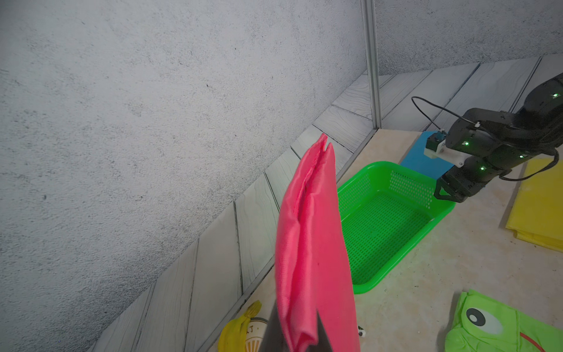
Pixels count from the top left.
Prompt: Looking at this photo, would you say the point at (396, 170) is nearer to the camera than the point at (410, 64)? Write 1 for yes and 0 for no.
Response: 1

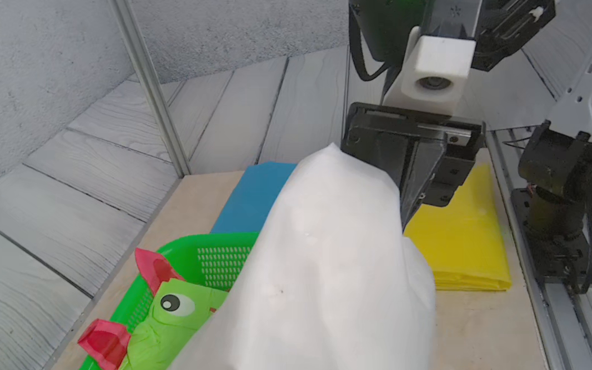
Prompt: Looking at this photo, would you say the point at (387, 238) is nearer to the camera than the point at (382, 51)? Write 1 for yes and 0 for no.
Response: 1

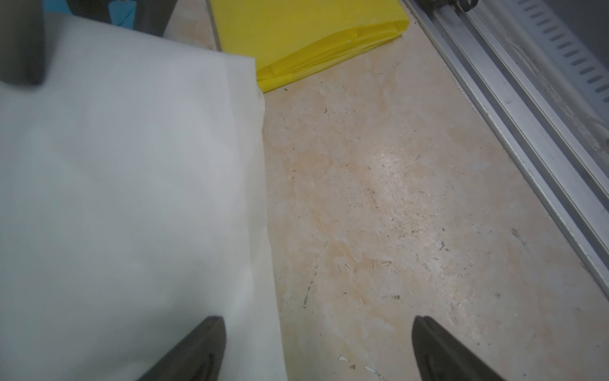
Prompt: Looking at this photo, would you say the point at (328, 17) is nearer to the camera than the point at (216, 357)? Write 1 for yes and 0 for no.
Response: 0

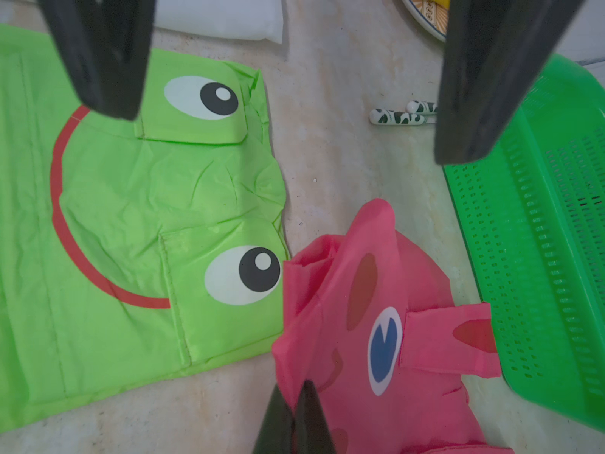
Prompt: Looking at this photo, would you say the point at (326, 176) is nearer to the camera than the point at (174, 118)? Write 1 for yes and 0 for no.
Response: 0

